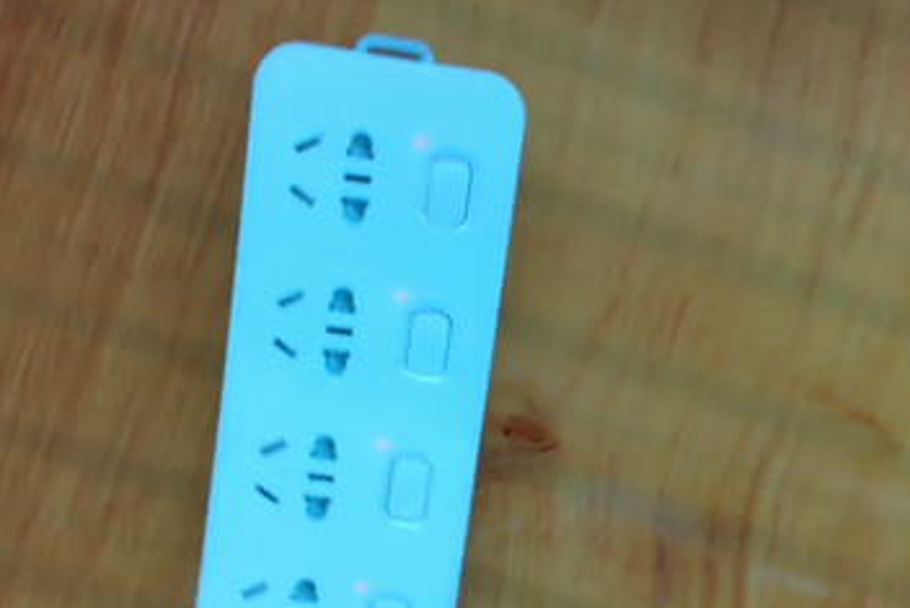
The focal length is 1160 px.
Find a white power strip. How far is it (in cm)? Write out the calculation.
Position in the image: (383, 128)
Edges: (224, 396), (480, 425)
Span in pixels = √((480 - 224)² + (425 - 396)²) = 258 px
True span ≈ 7.3 cm
Depth = focal length × true span / span in pixels = 1160 × 7.3 / 258 = 32.8 cm
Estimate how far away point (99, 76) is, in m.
0.34
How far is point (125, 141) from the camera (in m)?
0.34
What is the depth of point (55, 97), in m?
0.34
